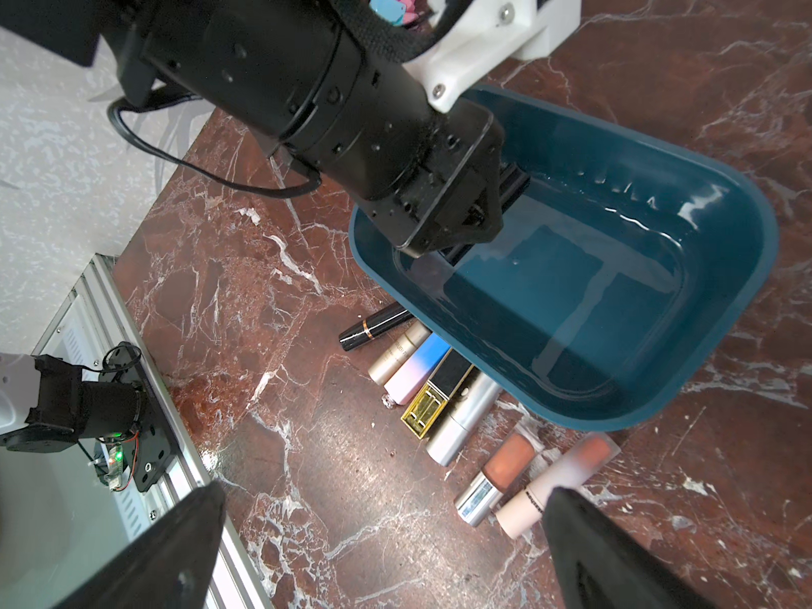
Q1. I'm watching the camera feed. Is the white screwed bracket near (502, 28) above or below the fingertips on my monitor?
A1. above

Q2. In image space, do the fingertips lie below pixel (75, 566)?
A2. no

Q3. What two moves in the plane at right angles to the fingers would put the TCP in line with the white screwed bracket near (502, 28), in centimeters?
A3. right by 5.4, up by 12.4

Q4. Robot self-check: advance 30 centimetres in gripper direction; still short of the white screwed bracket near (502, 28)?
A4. no

